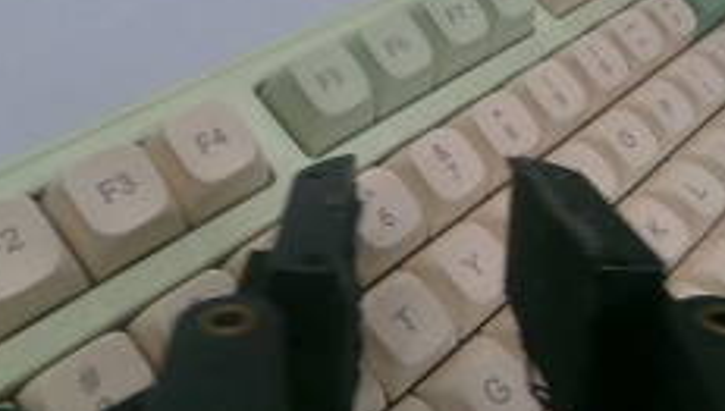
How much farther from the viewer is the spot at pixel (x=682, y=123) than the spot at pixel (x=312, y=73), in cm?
My estimate is 3.3 centimetres.

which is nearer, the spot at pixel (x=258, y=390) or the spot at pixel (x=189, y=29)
The spot at pixel (x=258, y=390) is closer to the camera.

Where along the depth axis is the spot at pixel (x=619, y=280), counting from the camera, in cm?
About 7.4 centimetres from the camera.

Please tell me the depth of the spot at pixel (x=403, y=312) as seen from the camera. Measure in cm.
That's 12.0 centimetres.

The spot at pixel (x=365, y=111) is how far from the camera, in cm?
Close to 13.9 centimetres.

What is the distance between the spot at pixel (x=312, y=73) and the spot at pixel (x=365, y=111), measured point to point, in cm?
About 1.3 centimetres.

